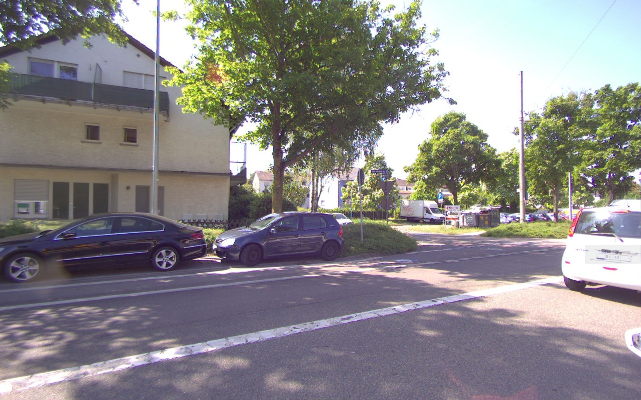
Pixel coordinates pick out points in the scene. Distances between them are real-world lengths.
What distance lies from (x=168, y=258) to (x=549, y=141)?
25107 millimetres

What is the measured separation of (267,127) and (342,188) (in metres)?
34.0

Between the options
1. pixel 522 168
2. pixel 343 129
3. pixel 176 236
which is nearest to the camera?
pixel 176 236

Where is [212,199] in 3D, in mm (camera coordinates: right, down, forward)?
(-6113, -160, 18113)

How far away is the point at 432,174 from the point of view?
1080 inches

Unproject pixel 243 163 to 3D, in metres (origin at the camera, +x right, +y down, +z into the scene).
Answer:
(-4.82, -2.30, 19.95)

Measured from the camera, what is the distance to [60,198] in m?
15.6

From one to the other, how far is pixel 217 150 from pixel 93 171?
5930 mm

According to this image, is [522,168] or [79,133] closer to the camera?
[79,133]

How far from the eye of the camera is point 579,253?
5633 mm

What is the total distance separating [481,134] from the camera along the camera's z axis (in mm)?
29439

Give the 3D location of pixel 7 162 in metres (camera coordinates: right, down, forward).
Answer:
(-13.28, -1.64, 13.86)

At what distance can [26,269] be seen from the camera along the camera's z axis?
704 cm

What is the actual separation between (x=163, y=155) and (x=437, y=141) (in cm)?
1981

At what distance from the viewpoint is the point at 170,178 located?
17294 mm

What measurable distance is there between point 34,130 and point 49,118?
80 centimetres

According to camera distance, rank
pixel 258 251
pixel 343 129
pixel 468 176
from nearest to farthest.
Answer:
pixel 258 251 < pixel 343 129 < pixel 468 176

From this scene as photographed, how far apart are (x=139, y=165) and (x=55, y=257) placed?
10634 millimetres

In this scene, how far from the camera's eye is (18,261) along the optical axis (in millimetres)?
6951

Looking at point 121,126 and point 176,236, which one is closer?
point 176,236

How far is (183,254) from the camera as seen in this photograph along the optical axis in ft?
28.1

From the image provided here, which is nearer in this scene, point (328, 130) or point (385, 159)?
point (328, 130)

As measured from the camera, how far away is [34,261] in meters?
7.02
